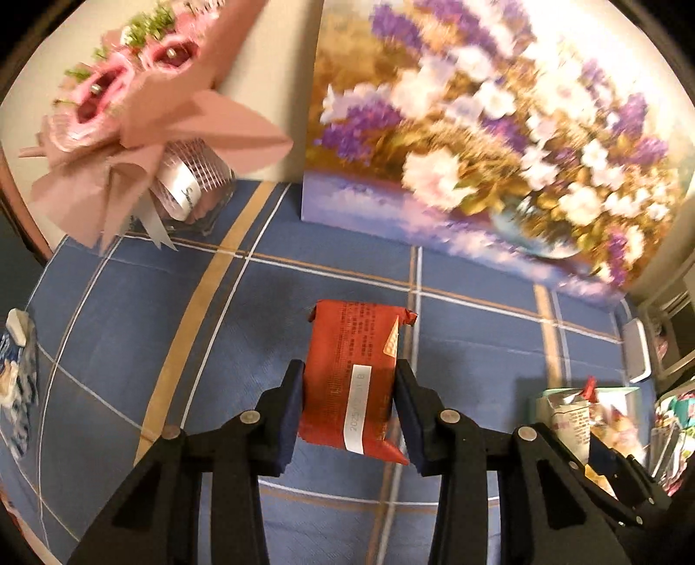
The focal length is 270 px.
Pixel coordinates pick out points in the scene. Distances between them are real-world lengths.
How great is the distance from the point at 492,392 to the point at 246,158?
326mm

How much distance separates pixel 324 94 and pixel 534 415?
41.1 cm

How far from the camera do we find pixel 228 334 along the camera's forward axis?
250 millimetres

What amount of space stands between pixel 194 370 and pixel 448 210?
33.1 cm

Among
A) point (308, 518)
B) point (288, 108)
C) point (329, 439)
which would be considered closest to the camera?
point (329, 439)

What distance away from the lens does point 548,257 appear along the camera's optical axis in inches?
11.72

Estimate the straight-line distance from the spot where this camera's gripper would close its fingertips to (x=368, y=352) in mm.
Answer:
22

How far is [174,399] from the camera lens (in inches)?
8.12

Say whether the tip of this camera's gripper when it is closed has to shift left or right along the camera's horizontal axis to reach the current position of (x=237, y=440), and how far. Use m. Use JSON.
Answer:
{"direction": "left", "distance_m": 0.030}

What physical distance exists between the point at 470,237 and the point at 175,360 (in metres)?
0.37

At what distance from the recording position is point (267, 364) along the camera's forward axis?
23.9 centimetres

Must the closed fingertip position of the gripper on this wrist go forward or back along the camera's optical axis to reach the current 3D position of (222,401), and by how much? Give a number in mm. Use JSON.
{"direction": "forward", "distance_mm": 84}

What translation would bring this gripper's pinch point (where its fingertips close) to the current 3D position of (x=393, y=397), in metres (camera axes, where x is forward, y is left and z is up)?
(-0.025, -0.020, -0.007)

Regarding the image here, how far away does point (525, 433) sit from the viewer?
0.199 ft

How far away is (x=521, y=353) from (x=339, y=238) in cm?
27.2

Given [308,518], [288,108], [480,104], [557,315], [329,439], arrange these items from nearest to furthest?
[329,439] → [308,518] → [480,104] → [288,108] → [557,315]

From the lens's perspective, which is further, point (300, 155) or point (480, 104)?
point (300, 155)

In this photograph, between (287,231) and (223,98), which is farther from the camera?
(287,231)

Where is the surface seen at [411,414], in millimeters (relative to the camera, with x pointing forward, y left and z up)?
(80, -21, -38)

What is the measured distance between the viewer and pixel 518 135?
201mm

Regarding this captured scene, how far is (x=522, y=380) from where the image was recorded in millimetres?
253

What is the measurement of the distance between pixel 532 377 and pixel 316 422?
11.32 inches

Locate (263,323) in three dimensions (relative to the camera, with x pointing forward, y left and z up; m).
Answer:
(0.261, 0.084, -0.026)

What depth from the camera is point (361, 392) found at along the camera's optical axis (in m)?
0.11

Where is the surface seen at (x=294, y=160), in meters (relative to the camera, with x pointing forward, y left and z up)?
(0.353, 0.078, 0.205)

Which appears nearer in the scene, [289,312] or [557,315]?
[289,312]

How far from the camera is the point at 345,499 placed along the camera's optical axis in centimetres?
18.2
